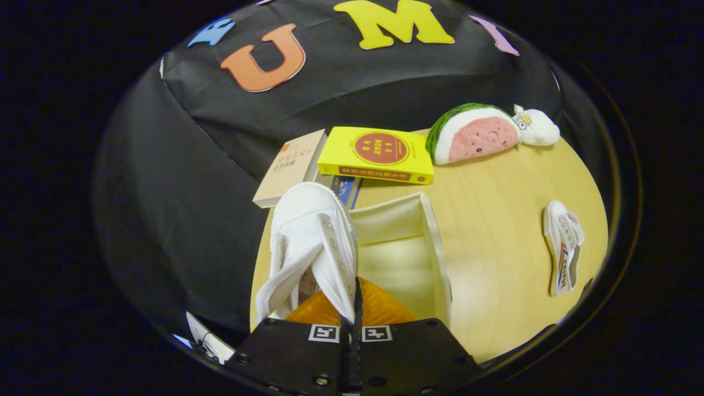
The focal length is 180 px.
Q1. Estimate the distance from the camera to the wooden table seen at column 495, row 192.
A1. The wooden table seen at column 495, row 192 sits about 12.5 in away.

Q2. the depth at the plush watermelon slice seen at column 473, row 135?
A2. The depth is 12.6 in.

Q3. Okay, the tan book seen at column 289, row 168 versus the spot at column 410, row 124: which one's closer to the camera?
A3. Should be the tan book seen at column 289, row 168.

